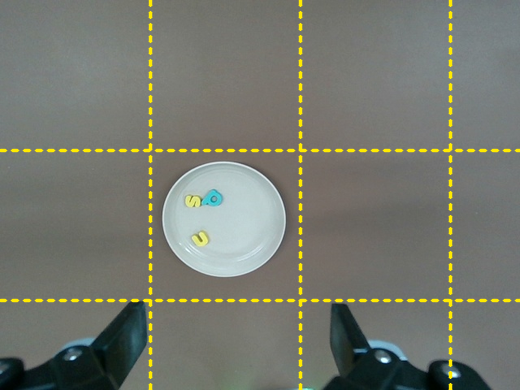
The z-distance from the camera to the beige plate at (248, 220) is 0.529 meters.
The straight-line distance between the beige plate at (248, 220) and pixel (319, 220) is 0.121 meters.
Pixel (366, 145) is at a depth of 0.502 meters.
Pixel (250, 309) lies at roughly 0.583 meters from the camera.
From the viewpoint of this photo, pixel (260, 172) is 0.511 meters away.
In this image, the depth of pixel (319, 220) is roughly 0.535 meters.
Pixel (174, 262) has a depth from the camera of 0.552 meters.
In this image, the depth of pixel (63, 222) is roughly 0.526 meters.
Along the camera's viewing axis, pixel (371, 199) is 0.528 meters out.
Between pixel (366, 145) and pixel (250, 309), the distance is 0.357 meters.
